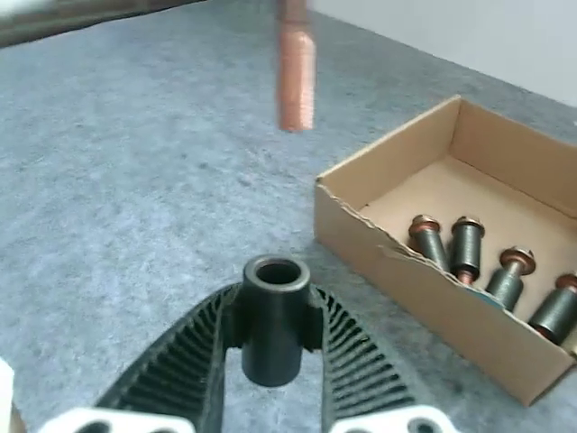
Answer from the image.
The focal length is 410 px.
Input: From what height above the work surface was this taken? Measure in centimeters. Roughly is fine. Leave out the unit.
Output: 20
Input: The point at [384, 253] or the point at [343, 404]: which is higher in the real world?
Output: point at [343, 404]
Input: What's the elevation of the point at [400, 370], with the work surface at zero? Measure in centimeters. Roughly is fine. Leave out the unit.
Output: 12
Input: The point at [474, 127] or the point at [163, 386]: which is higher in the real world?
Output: point at [163, 386]
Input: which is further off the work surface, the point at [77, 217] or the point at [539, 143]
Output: point at [539, 143]
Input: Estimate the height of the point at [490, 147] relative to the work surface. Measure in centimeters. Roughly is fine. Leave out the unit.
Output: 3
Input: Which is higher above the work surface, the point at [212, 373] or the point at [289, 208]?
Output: point at [212, 373]
